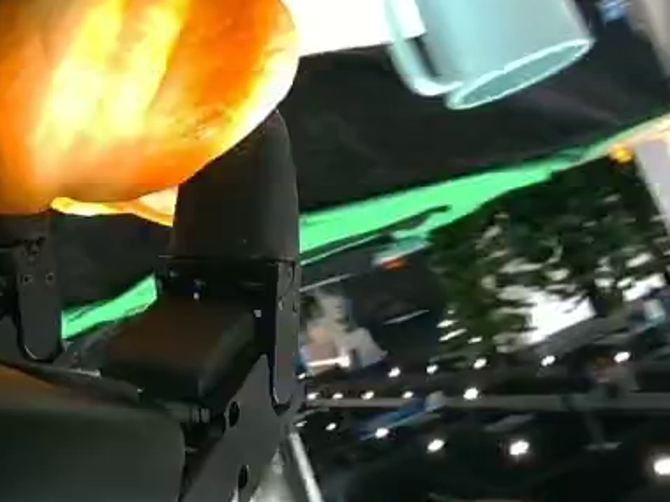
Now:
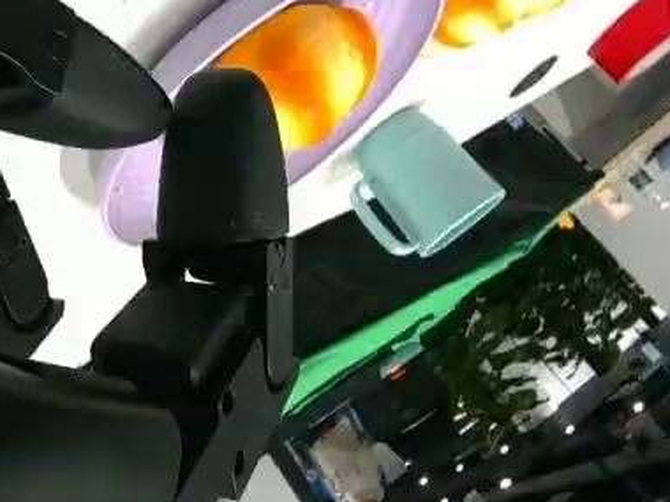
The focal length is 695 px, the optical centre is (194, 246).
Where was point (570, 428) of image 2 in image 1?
[548, 360]
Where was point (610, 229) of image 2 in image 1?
[664, 176]
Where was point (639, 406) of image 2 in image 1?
[623, 355]
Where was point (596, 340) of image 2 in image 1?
[605, 284]
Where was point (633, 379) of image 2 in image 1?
[626, 330]
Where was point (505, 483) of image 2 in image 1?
[470, 393]
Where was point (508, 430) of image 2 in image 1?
[489, 347]
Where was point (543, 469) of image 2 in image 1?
[511, 390]
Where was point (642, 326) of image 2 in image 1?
[656, 282]
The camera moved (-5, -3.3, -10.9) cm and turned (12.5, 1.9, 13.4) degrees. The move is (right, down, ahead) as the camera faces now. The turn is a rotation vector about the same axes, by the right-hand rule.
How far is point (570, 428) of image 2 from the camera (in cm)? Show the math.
Same point in image 1: (548, 360)
Lens distortion: small
With the camera's turn undone = (548, 360) rotated by (-12.5, -1.9, -13.4) degrees = (571, 431)
Parallax in y = 431 - 428 = 3 px, too small to triangulate
Depth by eye ~ 431.8 cm
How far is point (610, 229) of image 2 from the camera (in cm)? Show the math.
Same point in image 1: (664, 176)
Lens distortion: too large to triangulate
Depth by eye ~ 262.4 cm
